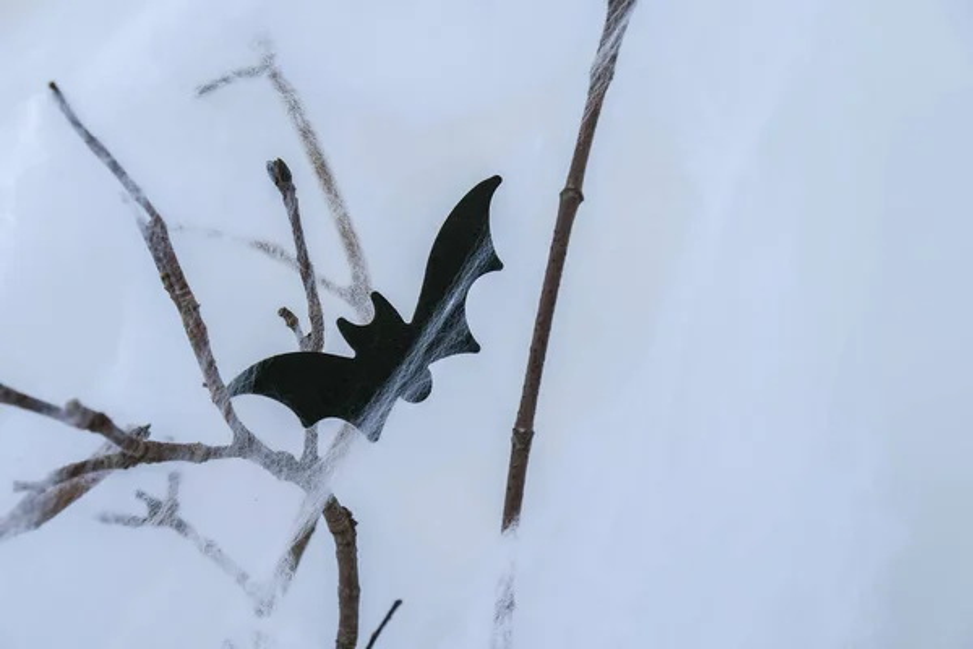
What is the distance between the black paper bat at [390, 335] and the bare branch at [177, 292], measured point to point in millimeters? Digits only. 76
What length does the bare branch at [177, 292] have in millimeters? Digits only. 139
Give the depth of the bare branch at [177, 292] relative to the camera. Use millimeters. Digits only. 427
In this picture, how far from the camera is the black paper bat at [390, 335] in millimeters? Digits only. 469
